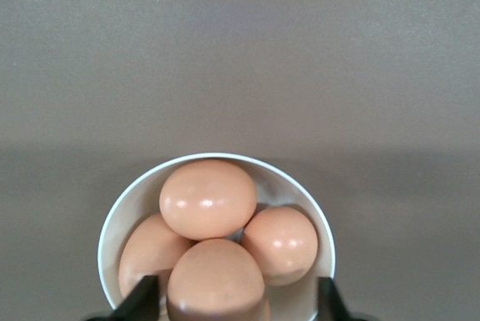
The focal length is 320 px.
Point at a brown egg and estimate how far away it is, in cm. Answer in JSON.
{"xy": [280, 240], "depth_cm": 16.1}
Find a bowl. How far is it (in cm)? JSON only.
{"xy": [294, 302], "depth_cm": 17.4}
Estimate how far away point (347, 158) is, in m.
0.196
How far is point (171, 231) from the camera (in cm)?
16.9
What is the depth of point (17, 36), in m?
0.172
